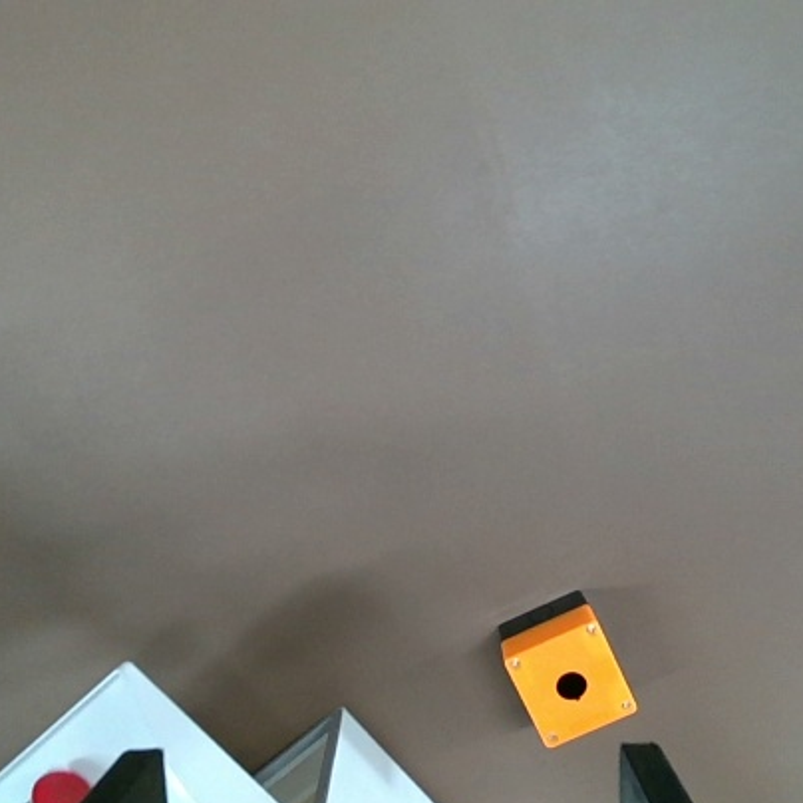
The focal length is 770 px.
Which direction, left or right, aligns the end effector with the orange box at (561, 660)? Right
Which direction, left or right, aligns the end effector with the red button? Left
How far must the end effector move forward until its tips are level with the orange box? Roughly 36.6 cm
